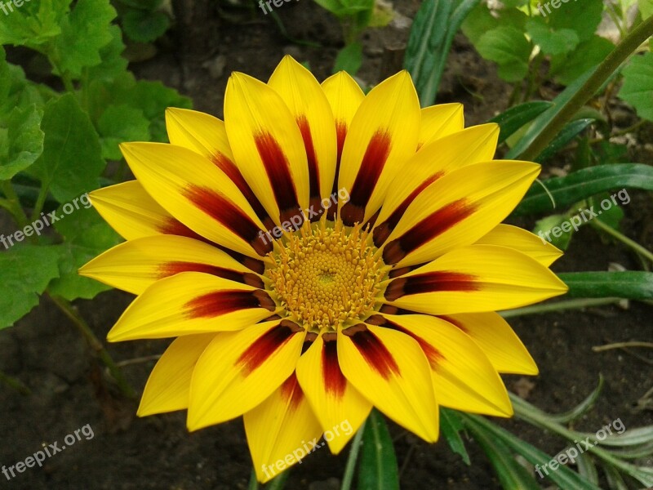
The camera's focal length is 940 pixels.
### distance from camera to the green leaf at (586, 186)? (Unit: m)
0.197 metres

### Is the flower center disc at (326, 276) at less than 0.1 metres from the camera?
no

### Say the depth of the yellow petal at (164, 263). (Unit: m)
0.155 metres

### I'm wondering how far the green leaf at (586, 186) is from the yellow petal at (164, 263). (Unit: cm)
9.3 centimetres

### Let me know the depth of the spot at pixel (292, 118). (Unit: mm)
165 millimetres

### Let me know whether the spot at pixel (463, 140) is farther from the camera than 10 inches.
no

